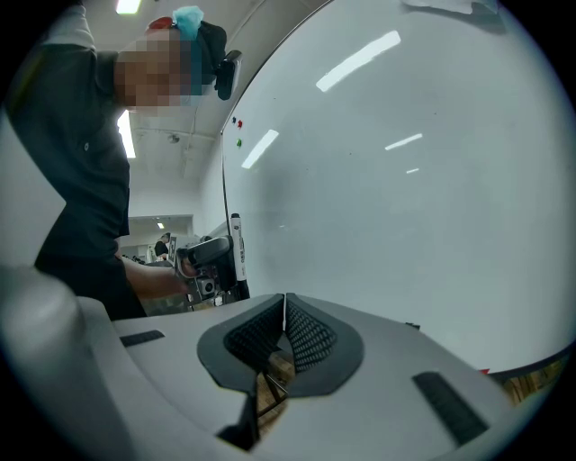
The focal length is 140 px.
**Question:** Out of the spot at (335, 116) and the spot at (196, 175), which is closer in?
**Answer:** The spot at (335, 116)

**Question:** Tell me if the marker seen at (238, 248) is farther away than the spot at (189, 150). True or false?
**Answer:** False

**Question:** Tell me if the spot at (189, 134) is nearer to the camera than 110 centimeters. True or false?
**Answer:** False

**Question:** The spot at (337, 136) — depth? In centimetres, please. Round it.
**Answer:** 18 centimeters

